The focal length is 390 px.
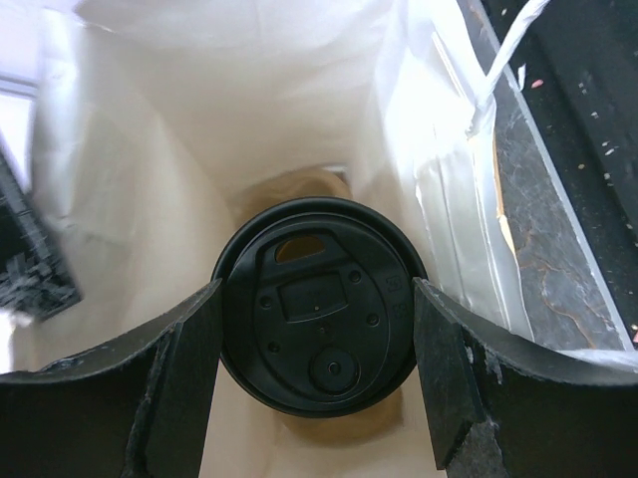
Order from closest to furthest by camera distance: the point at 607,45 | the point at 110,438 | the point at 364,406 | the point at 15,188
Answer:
the point at 110,438, the point at 15,188, the point at 364,406, the point at 607,45

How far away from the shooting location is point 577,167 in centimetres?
24.7

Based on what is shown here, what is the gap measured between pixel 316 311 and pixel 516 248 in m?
0.192

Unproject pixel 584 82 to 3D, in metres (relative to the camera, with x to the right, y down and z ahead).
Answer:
(0.162, -0.099, 0.242)

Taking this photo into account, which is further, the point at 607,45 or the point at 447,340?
the point at 607,45

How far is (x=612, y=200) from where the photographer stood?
0.233 m

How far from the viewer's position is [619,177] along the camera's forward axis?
22.9cm

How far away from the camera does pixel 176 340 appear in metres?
0.095

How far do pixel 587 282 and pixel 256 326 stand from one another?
21.4 cm

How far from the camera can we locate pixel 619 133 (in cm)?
22.9

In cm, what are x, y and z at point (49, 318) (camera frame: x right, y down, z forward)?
(-8.6, 2.4, 12.1)

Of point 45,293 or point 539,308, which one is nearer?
point 45,293

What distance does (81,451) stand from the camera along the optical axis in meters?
0.061

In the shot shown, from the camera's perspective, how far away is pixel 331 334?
0.466 ft

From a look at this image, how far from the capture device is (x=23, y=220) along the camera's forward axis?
10.7 centimetres

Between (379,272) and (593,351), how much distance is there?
186mm

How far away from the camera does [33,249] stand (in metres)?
0.109

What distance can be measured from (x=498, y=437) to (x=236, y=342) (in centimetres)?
9.4

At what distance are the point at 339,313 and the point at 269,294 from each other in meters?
0.026

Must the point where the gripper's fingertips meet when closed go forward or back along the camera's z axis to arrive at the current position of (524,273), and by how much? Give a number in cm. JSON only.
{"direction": "forward", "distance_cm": 12.1}

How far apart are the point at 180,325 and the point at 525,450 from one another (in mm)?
79

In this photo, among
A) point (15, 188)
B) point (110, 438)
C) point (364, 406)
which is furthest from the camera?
point (364, 406)

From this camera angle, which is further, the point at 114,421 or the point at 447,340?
the point at 447,340

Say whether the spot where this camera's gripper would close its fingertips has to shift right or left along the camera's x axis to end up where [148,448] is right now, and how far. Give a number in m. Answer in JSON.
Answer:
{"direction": "left", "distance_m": 0.035}

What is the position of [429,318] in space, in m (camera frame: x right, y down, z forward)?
(0.033, 0.025, 0.125)

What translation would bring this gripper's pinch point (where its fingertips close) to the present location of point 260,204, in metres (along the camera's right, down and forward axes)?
(-0.045, -0.044, 0.133)

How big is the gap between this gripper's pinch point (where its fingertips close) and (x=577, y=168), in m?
0.201
